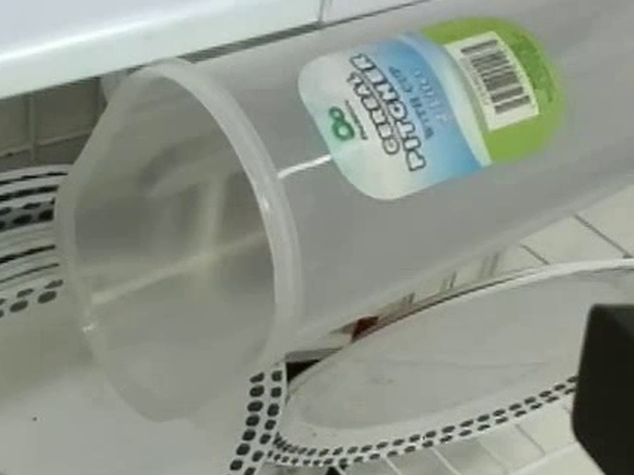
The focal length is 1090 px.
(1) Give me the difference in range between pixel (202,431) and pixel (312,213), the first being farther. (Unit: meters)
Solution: about 0.297 m
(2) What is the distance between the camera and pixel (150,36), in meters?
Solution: about 0.318 m
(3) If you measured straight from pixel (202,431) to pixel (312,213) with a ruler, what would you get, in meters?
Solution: about 0.324 m
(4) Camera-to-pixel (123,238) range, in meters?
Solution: about 0.435 m
